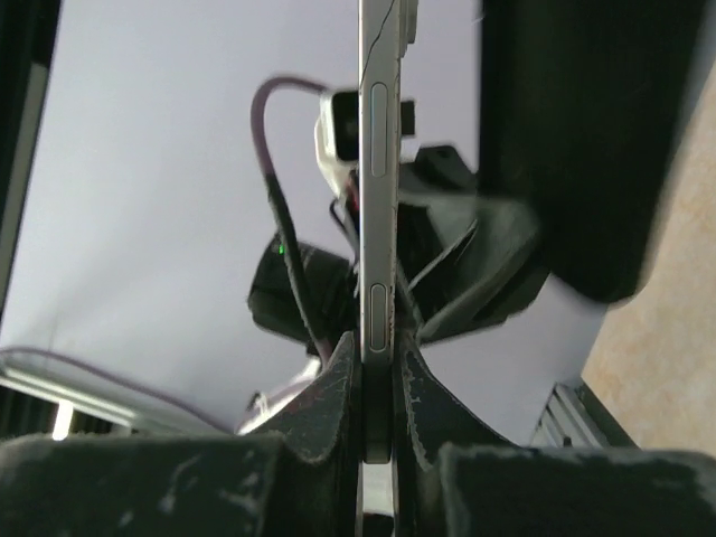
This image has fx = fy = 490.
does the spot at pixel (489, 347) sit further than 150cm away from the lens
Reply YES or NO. NO
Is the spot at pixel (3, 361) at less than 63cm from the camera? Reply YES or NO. NO
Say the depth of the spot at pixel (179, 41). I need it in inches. Looks like 29.2in.
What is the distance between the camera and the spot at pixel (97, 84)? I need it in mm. The spot at pixel (97, 84) sits about 772mm away.
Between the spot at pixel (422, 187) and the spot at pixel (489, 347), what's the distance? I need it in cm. I'd say 60.6cm.
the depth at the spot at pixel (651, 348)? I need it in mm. 547mm from the camera.
